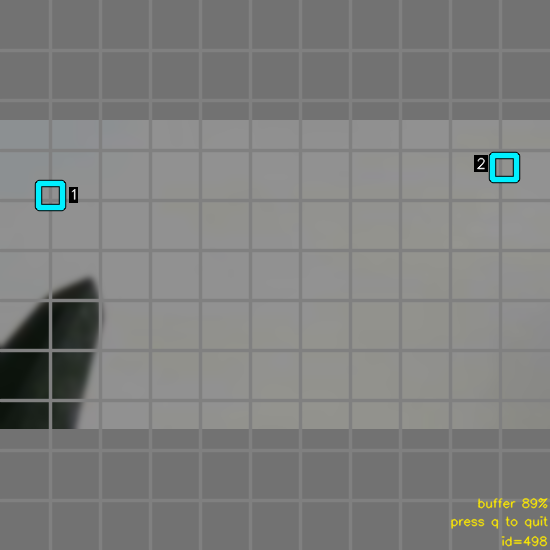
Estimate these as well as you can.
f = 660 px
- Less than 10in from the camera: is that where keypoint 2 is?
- No
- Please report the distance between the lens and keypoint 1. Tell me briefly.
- Along the camera's viewing axis, keypoint 1 is 12.9in out.
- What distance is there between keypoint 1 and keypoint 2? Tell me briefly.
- The 3D distance between keypoint 1 and keypoint 2 comes to 8.8in.
